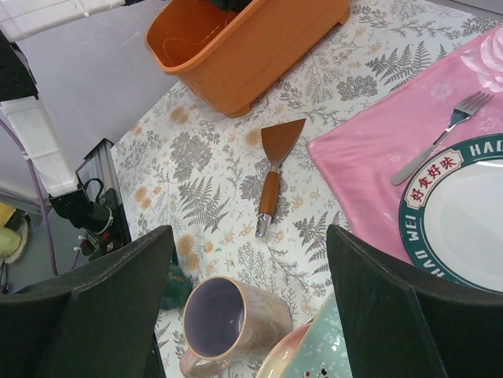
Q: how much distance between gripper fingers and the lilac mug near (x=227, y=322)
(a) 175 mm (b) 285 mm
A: b
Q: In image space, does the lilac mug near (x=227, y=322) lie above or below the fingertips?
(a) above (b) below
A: b
